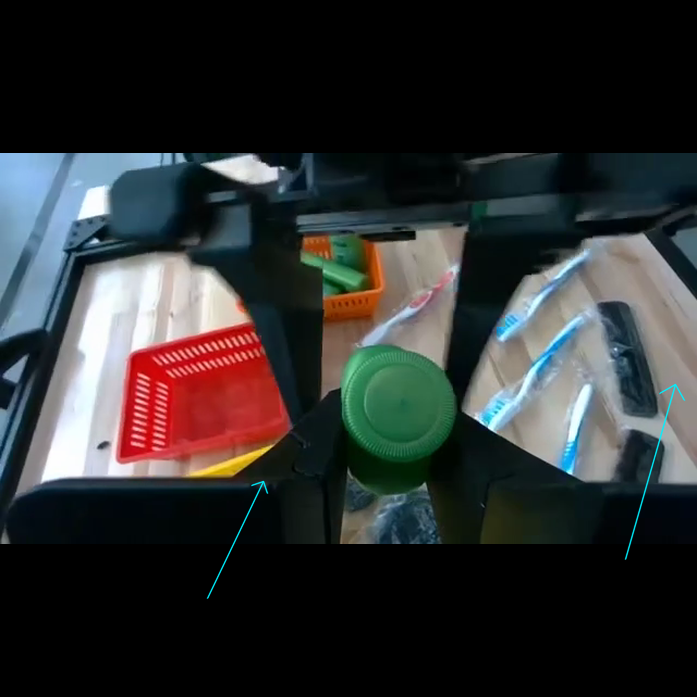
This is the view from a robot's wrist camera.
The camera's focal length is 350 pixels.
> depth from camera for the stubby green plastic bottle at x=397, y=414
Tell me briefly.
Depth: 7.4 cm.
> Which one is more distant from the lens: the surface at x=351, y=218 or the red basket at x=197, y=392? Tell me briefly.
The red basket at x=197, y=392, it's more distant.
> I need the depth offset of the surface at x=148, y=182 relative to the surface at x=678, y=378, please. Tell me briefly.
About -20.7 cm.
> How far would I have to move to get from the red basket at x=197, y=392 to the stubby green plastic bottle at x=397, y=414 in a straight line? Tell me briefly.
Estimated: 35.7 cm.
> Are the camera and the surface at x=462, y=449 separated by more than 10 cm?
No
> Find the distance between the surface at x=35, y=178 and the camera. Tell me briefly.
Approximately 222.8 cm.
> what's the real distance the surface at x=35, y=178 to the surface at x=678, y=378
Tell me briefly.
Just about 320.0 cm.
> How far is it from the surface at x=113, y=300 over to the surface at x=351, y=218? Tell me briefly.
Straight line: 46.7 cm.
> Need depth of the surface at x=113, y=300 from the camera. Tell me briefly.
46.7 cm or so.
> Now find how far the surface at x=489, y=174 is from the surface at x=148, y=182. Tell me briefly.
I'd say 11.0 cm.
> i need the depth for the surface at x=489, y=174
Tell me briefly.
That's 10.6 cm.
